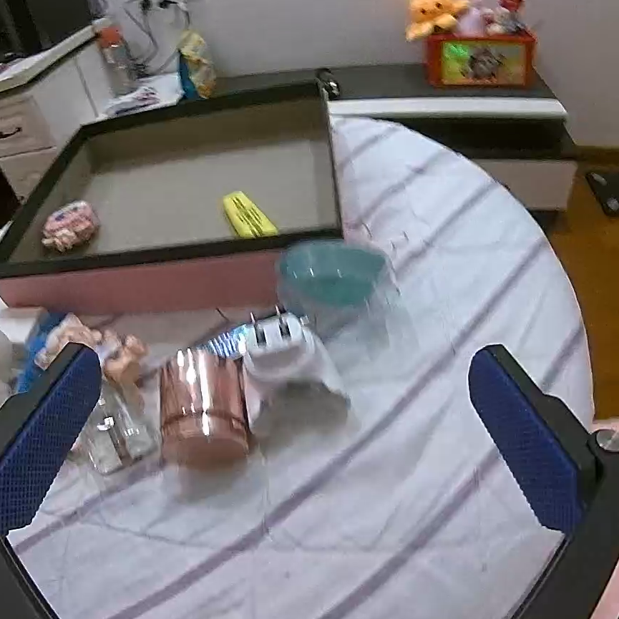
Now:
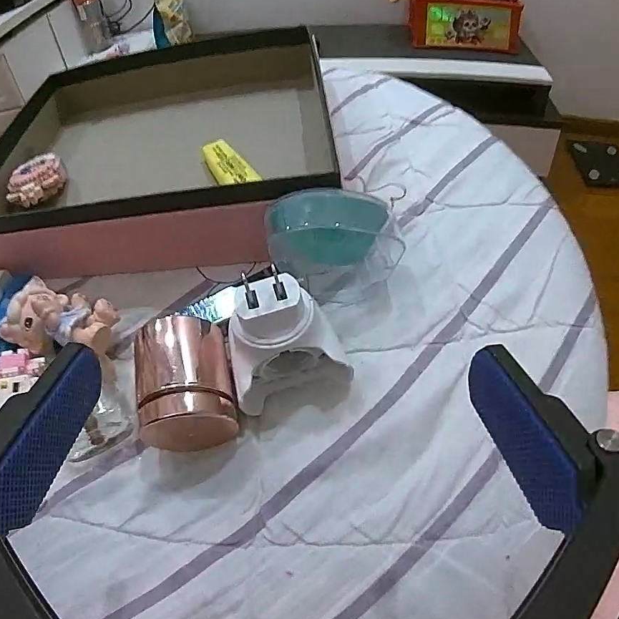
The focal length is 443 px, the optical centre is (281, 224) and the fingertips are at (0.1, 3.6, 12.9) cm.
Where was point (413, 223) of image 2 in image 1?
[412, 267]
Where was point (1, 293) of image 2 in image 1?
[40, 327]
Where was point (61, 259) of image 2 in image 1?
[94, 298]
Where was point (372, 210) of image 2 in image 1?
[370, 259]
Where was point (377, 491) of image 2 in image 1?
[368, 505]
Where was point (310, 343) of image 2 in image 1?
[312, 376]
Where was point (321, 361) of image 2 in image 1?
[322, 391]
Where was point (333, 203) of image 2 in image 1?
[335, 253]
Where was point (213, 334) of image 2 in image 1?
[228, 367]
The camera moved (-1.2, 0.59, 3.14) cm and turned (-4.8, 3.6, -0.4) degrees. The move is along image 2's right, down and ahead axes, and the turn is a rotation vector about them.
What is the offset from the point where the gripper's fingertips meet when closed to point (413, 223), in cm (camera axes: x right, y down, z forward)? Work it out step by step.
Match in image 1: (412, 267)
Lens distortion: small
Without the rotation = (412, 267) rotated by (4.8, -3.6, 0.4) degrees = (382, 230)
Disparity in x = 382 - 413 = -31 px
Pixels from centre = 382 - 281 = 101 px
Depth = (focal length * move right - pixels from centre * move ahead) / disparity = (443 * (-1.2) - 101 * 3.14) / (-31) = (-531.6 - 317.14) / (-31) = -848.74 / (-31) = 27.4 cm
Right of the camera ≈ 8.4 cm
Down from the camera ≈ 0.0 cm
Offset = (right, down, depth) - fingertips = (8.4, 0.0, 27.4) - (0.1, 3.6, 12.9) = (8.3, -3.6, 14.5) cm
Would closing now pinch that exact spot? no
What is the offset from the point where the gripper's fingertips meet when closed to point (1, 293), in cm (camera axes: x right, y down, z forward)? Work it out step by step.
Match in image 1: (40, 327)
Lens distortion: too large to triangulate
Depth by eye ≈ 25.7 cm
Right of the camera ≈ -19.2 cm
Down from the camera ≈ 4.7 cm
Offset = (right, down, depth) - fingertips = (-19.2, 4.7, 25.7) - (0.1, 3.6, 12.9) = (-19.3, 1.1, 12.8) cm
Would closing now pinch that exact spot? no
